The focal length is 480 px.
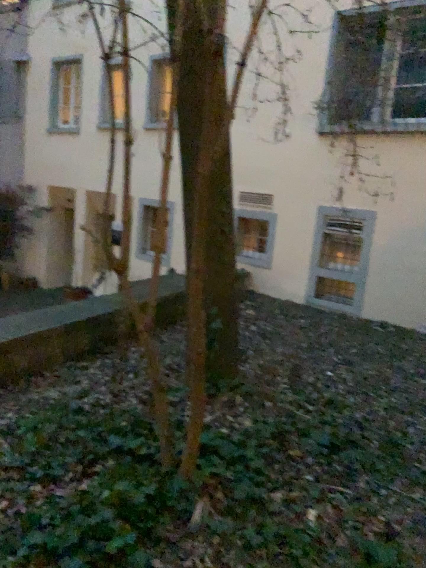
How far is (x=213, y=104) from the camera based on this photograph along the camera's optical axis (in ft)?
9.72

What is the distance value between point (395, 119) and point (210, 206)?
4.24 feet

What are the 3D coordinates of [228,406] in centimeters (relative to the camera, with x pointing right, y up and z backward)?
(10, -77, -285)

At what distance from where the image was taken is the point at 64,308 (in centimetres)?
425

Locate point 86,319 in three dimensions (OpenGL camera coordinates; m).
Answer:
(-1.16, -0.39, -4.39)

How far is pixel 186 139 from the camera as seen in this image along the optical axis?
2.95 meters

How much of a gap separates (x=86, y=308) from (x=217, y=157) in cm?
202

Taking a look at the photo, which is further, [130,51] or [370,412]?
[370,412]

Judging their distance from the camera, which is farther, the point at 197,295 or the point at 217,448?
the point at 217,448

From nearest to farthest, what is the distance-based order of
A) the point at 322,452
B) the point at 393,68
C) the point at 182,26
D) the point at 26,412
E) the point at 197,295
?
the point at 197,295, the point at 393,68, the point at 322,452, the point at 182,26, the point at 26,412

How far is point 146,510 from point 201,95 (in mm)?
2317

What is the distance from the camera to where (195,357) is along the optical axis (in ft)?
6.21

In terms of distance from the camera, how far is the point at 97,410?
2.96 m

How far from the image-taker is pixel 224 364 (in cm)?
298

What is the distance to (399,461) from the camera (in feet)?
8.68

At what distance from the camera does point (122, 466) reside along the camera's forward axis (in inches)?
87.5

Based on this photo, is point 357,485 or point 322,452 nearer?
point 357,485

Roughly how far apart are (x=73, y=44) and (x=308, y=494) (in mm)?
2619

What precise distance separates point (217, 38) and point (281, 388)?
2.30 meters

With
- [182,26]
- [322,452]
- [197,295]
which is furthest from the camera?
[182,26]

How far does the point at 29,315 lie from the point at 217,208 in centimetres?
206

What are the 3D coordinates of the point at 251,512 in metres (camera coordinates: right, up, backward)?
(0.16, -1.00, -2.02)

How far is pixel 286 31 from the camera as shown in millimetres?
2342
